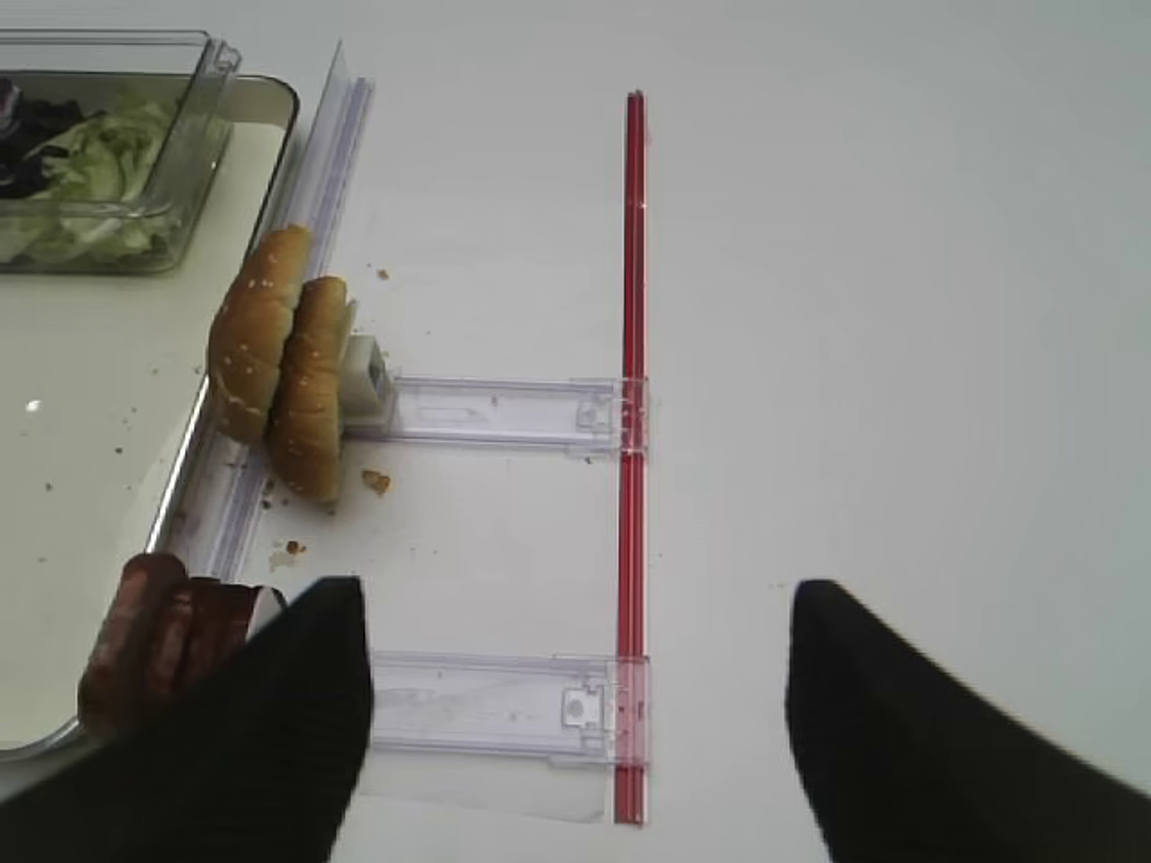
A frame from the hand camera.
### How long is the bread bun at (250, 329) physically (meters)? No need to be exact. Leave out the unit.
0.08

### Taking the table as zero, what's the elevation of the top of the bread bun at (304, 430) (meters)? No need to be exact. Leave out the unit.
0.08

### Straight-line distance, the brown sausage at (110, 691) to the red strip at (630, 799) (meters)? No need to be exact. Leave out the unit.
0.17

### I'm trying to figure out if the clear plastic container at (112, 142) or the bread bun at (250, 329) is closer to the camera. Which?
bread bun

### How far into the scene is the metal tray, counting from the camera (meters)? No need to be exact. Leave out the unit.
0.41

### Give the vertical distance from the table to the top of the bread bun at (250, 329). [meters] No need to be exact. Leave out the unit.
0.10

